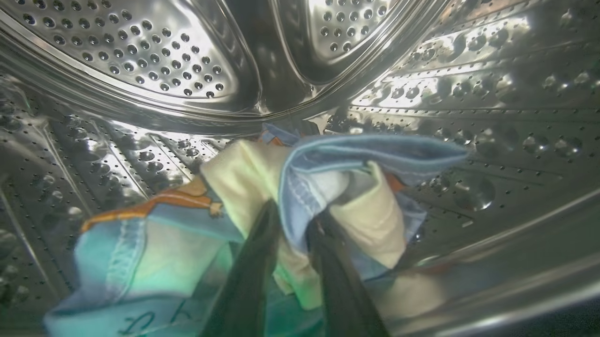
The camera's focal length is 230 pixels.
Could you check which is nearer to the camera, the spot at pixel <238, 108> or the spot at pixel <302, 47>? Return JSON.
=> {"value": "spot at pixel <302, 47>"}
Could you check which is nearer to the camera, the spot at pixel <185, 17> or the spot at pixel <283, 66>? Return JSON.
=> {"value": "spot at pixel <185, 17>"}
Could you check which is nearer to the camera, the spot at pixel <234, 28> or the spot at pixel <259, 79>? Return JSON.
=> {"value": "spot at pixel <234, 28>"}
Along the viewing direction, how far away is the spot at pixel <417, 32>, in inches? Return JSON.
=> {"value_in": 9.9}
